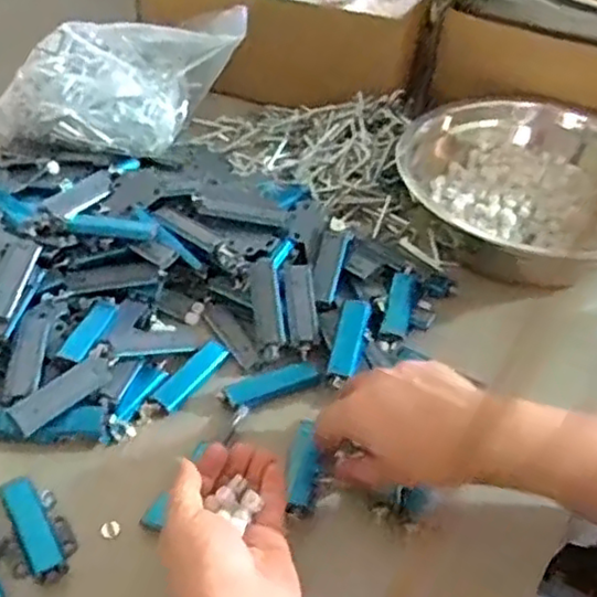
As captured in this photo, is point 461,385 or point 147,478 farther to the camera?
point 147,478

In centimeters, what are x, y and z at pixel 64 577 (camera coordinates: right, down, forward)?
(-14.8, 17.6, 42.8)

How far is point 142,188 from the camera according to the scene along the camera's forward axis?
64.4 cm

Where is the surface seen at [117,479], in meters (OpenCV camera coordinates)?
(-0.127, 0.127, 0.487)

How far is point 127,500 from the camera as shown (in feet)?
1.556

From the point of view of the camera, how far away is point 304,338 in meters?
0.568

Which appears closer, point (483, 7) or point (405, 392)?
point (405, 392)

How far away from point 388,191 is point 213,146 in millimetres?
197

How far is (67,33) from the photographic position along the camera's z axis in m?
0.765

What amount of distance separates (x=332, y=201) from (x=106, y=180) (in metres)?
0.215

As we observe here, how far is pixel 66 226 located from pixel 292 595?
369mm

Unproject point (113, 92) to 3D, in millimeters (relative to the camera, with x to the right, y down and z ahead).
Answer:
(-181, -198, 719)

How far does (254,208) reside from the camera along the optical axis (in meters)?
0.634

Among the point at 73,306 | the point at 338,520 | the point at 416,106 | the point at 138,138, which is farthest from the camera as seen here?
the point at 416,106

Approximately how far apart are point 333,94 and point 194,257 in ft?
1.112

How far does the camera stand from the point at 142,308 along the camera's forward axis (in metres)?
0.593

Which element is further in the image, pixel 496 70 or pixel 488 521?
pixel 496 70

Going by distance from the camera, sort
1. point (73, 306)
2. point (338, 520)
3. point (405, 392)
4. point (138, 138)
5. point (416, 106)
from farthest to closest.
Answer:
point (416, 106) > point (138, 138) > point (73, 306) > point (338, 520) > point (405, 392)

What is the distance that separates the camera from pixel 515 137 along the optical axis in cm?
76.2

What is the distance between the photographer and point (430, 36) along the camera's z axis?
2.585 feet

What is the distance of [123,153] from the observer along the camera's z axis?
28.68 inches

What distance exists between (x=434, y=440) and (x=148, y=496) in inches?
7.87

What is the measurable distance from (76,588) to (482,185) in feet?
1.741
